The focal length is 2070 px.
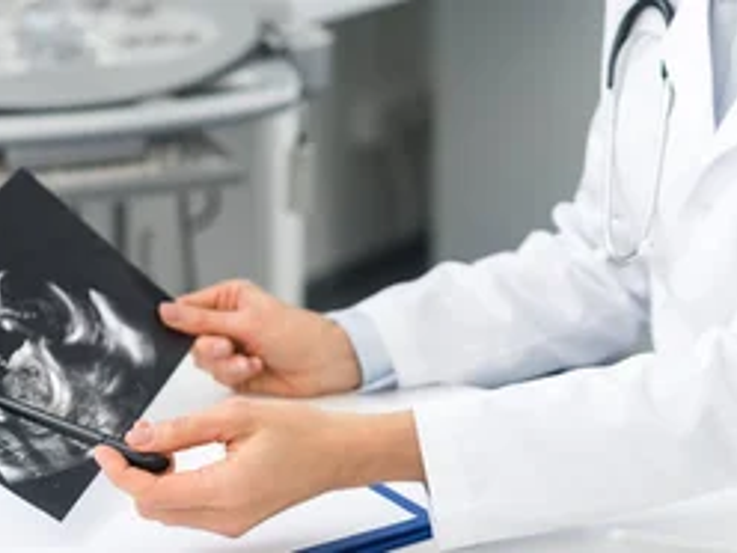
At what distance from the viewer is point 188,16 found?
2032 mm

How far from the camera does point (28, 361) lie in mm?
1114

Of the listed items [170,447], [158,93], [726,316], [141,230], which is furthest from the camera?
[141,230]

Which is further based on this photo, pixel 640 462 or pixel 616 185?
pixel 616 185

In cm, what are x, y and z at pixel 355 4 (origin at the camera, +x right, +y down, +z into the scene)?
(-1, -29, 223)

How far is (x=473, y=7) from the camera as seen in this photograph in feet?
8.66

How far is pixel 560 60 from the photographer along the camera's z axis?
7.84 ft

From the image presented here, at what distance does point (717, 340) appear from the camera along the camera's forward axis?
1.04 meters

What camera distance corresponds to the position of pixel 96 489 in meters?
1.08

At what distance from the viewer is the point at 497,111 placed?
266 centimetres

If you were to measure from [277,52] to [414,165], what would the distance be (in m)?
1.20

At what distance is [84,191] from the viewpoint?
1881 mm

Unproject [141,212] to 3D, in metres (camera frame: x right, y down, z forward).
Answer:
(-0.27, -0.08, 2.54)

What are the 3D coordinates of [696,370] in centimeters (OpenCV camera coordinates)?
(16, 5, 103)

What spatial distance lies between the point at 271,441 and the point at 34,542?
0.14m

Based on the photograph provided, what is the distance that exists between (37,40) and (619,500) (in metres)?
1.06

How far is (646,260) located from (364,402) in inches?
8.1

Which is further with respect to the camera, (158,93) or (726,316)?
(158,93)

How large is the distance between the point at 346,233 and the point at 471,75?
0.47m

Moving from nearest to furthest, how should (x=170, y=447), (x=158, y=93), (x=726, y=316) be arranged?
(x=170, y=447) → (x=726, y=316) → (x=158, y=93)

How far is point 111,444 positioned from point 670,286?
38 centimetres

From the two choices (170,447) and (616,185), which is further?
(616,185)

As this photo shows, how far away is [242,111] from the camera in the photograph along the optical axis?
6.20ft
